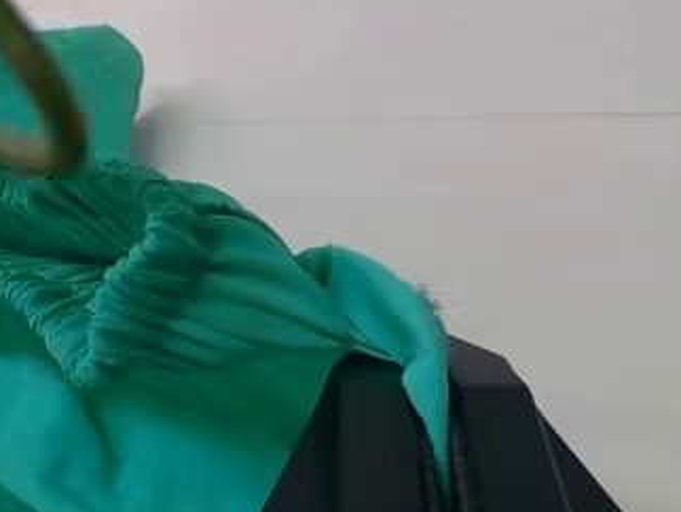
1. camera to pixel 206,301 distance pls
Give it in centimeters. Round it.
9 centimeters.
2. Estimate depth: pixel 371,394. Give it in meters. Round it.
0.07 meters.
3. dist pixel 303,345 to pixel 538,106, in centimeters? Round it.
25 centimeters.
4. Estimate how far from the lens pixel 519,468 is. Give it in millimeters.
68 millimeters.
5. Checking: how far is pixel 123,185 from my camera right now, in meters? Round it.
0.09 meters.
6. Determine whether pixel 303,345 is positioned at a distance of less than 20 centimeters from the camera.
Yes.
